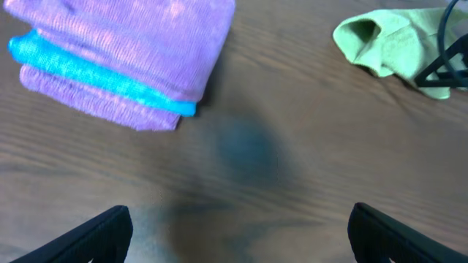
The cloth at <33, 51> is positioned to the gripper's left.
From where the picture was taken, the cloth at <33, 51> is about 19.0 centimeters away.
Looking through the wrist camera, the vertical separation between the gripper's forward line and the cloth at <33, 51> is 4.7 centimeters up.
